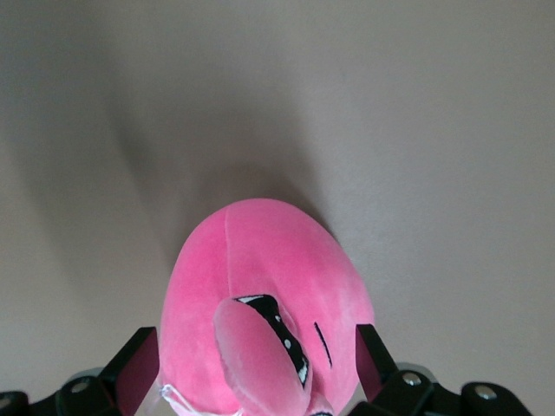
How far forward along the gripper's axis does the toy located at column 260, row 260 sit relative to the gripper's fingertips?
1.6 in

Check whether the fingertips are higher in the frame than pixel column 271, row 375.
yes

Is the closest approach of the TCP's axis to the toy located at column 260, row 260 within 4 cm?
yes

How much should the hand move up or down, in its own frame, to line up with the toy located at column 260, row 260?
1.0 in up

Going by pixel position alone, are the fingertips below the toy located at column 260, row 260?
yes

